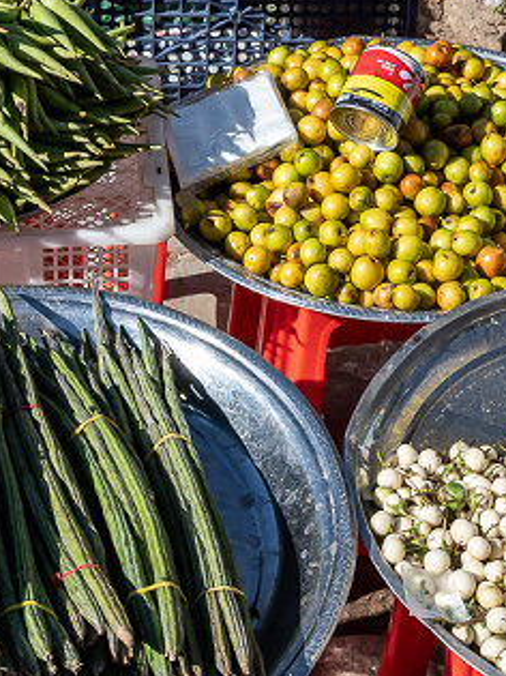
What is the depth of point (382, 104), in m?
2.938
